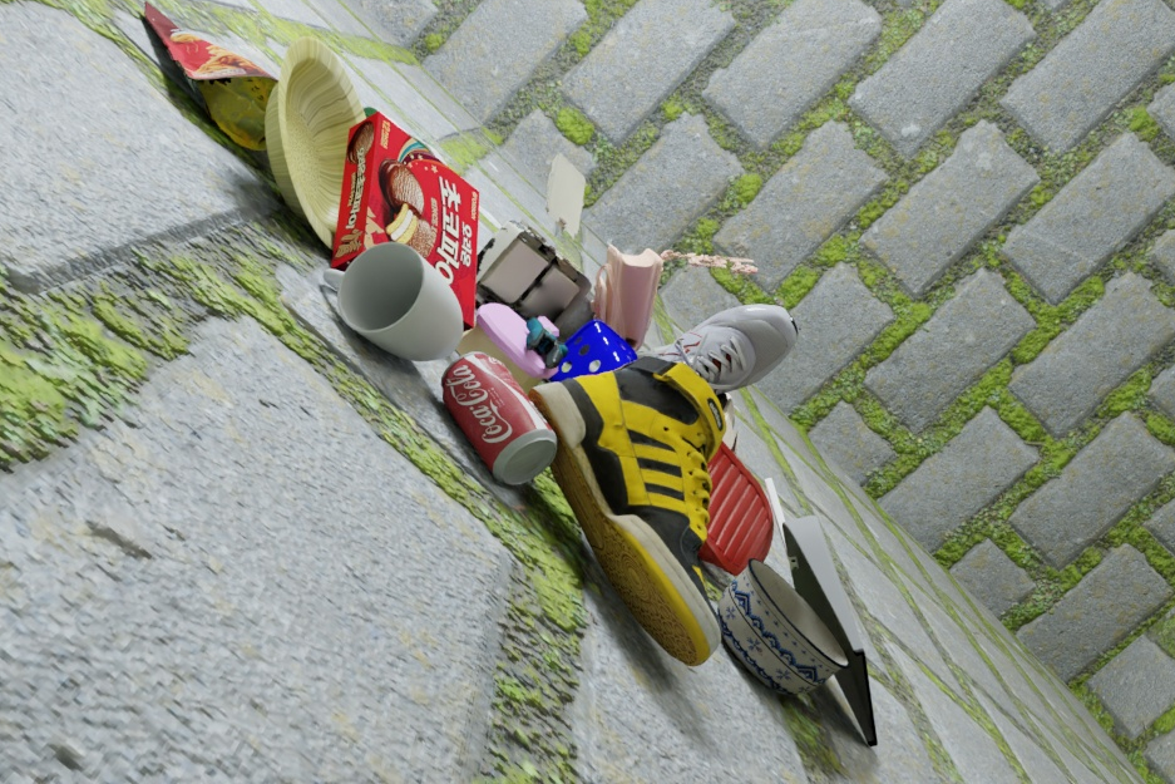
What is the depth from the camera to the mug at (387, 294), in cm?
86.1
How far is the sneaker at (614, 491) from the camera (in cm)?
83.1
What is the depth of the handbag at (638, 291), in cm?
129.1
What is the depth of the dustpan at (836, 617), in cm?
108.1
